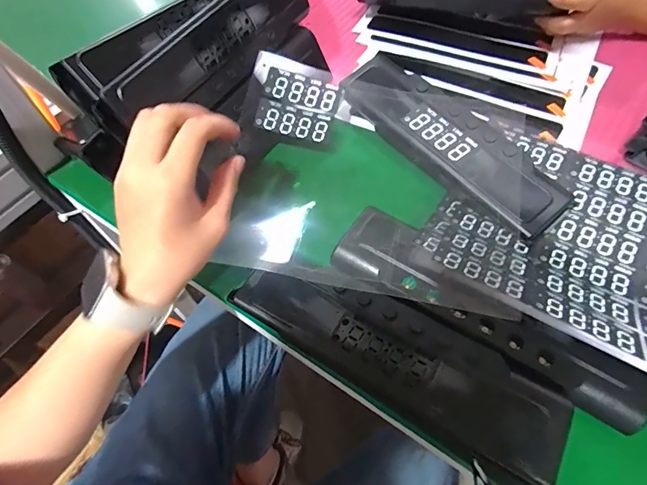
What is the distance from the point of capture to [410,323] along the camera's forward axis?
0.990 feet

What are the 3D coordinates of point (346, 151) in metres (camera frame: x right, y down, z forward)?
(0.025, -0.098, 0.427)

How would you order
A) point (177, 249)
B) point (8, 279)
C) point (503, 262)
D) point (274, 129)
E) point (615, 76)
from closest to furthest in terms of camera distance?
point (177, 249), point (503, 262), point (274, 129), point (615, 76), point (8, 279)

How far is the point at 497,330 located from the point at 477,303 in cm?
2.5

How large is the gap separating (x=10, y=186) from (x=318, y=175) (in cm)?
37.4

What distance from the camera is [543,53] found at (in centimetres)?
48.1

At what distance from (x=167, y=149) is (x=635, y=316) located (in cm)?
37.0

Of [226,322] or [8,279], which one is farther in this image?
[8,279]

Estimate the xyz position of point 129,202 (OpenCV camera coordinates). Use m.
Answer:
(-0.128, -0.027, 0.257)

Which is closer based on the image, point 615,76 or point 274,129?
point 274,129

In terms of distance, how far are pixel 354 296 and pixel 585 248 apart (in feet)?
0.715

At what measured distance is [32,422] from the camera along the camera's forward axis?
0.943 feet

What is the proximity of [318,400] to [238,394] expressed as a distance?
578 mm

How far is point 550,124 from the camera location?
428 mm

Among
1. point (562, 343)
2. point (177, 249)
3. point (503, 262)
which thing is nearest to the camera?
point (177, 249)

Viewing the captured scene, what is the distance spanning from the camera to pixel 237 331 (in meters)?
0.532

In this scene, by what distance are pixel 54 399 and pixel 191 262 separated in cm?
15.2

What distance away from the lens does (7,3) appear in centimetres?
94.4

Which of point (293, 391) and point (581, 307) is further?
point (293, 391)

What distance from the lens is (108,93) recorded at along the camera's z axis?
1.041 ft

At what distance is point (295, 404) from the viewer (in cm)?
105.2

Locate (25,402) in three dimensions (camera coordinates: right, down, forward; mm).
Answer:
(-224, 120, 290)

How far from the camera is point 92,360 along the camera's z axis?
280 mm
